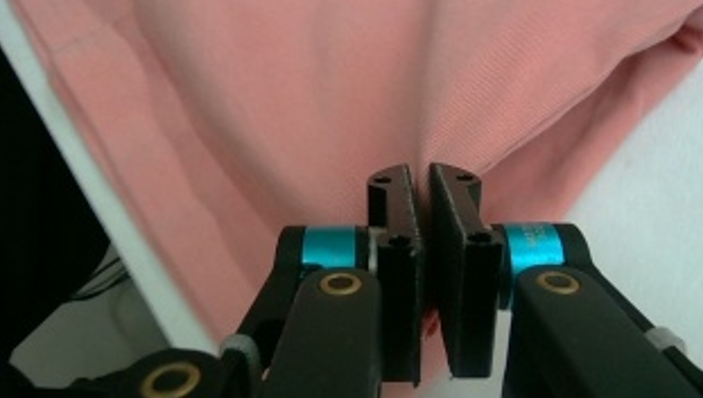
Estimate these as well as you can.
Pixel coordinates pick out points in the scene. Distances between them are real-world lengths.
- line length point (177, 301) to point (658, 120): 160 mm
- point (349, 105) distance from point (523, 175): 58 mm
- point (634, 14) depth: 151 mm
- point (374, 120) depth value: 153 mm
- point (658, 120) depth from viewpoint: 153 mm
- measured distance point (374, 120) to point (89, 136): 104 mm
